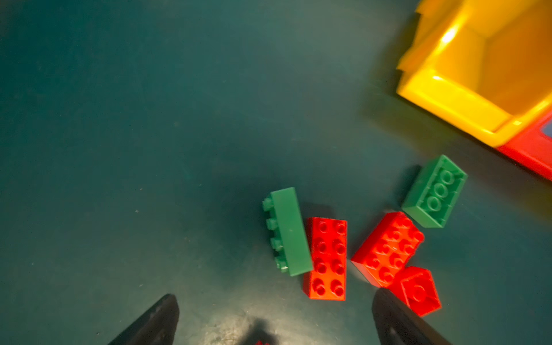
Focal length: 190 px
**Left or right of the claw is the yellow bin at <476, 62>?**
Right, that's it.

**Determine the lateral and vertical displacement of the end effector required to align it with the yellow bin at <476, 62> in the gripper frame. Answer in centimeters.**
Shift 27.1 cm right and 10.9 cm up.

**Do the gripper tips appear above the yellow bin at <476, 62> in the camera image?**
No.

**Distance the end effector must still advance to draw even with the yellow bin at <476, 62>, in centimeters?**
Close to 23.0 cm.

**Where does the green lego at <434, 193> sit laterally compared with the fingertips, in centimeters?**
That's 16.3 cm right.

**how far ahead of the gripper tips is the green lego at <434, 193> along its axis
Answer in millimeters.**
Approximately 104 mm.

